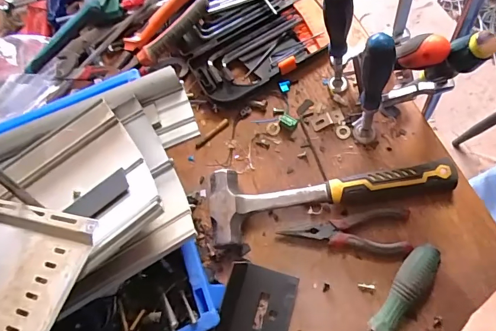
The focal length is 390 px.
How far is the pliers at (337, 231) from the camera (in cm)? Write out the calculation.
Edge pixels: (279, 230), (405, 220)
Physical size across the view ≈ 15.0 cm
Size in the image = sqrt((405 - 279)^2 + (230 - 220)^2) = 126 px
Distance from the camera = focal length * physical size / size in the image = 390 * 15.0 / 126 = 46.4 cm
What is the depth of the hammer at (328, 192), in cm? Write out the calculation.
Edge pixels: (208, 211), (454, 164)
Physical size across the view ≈ 30.4 cm
Size in the image = sqrt((454 - 208)^2 + (211 - 164)^2) = 250 px
Distance from the camera = focal length * physical size / size in the image = 390 * 30.4 / 250 = 47.4 cm
